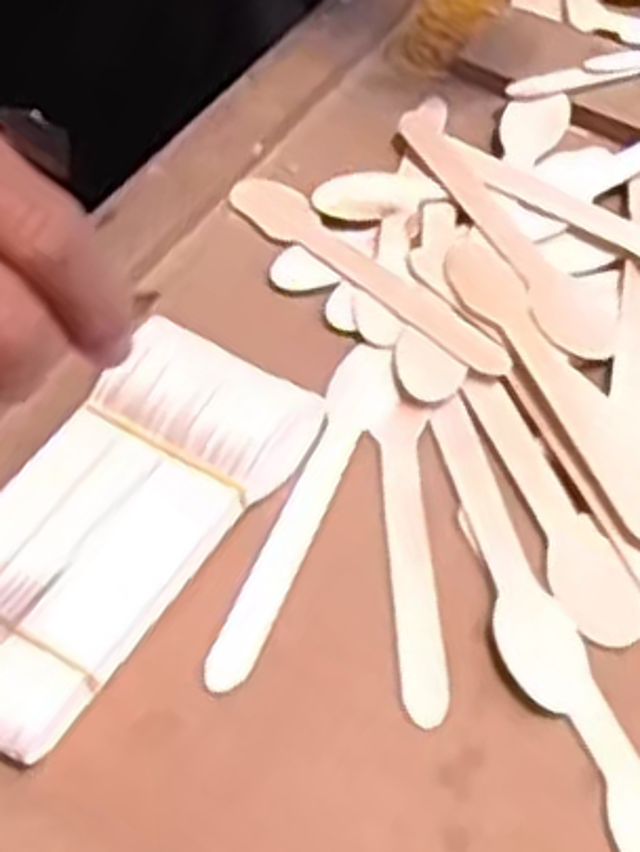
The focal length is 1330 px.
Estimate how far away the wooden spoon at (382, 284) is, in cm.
54.7
